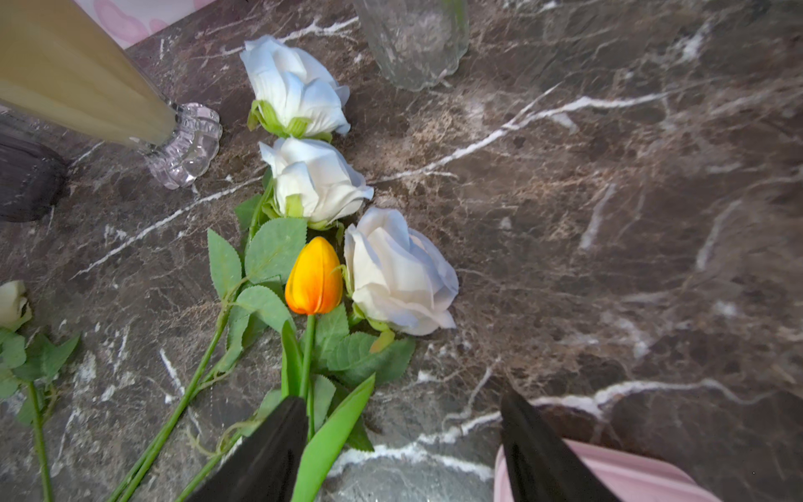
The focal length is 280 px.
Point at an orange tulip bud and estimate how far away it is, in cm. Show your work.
Pixel: (313, 290)
Endpoints: (314, 239), (314, 314)
Size in the image = 314 - 239 = 75 px
Real size ~ 4.4 cm
Depth = focal length * real size / size in the image = 280 * 4.4 / 75 = 16.4 cm
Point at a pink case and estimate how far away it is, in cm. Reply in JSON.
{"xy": [640, 478], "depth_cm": 11.5}
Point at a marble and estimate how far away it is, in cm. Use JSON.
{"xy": [592, 168], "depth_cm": 17.7}
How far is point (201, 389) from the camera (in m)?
0.22
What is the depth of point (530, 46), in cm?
21.1
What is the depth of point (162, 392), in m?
0.24
